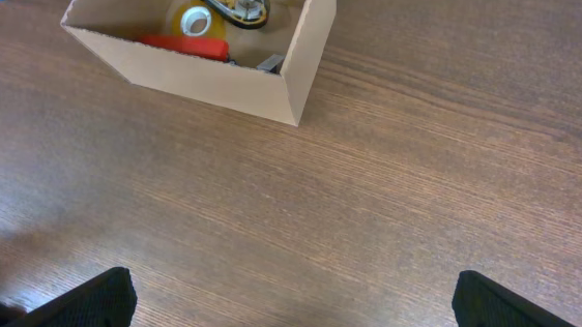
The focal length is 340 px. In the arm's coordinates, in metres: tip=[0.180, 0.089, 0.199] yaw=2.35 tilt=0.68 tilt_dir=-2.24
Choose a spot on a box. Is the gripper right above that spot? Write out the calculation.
Box: pixel (122, 7)
Going straight down, the gripper lands at: (319, 259)
Gap right in the picture ≈ -0.182 m
Gap up in the picture ≈ 0.232 m
Picture right, in the arm's axes = (cos(yaw), sin(yaw)) = (cos(2.35), sin(2.35)) = (-0.703, 0.711)
Picture up, in the arm's axes = (-sin(yaw), cos(yaw)) = (-0.711, -0.703)
Move = gap right × picture right + gap up × picture up = -0.182 × (-0.703, 0.711) + 0.232 × (-0.711, -0.703) = (-0.037, -0.292) m
Target = tip + move = (0.180, 0.089) + (-0.037, -0.292) = (0.143, -0.203) m
Distance to move = √((-0.037)² + (-0.292)²) = 0.294 m
Lined up (within 0.02 m)? 0.294 ≥ 0.02, so no
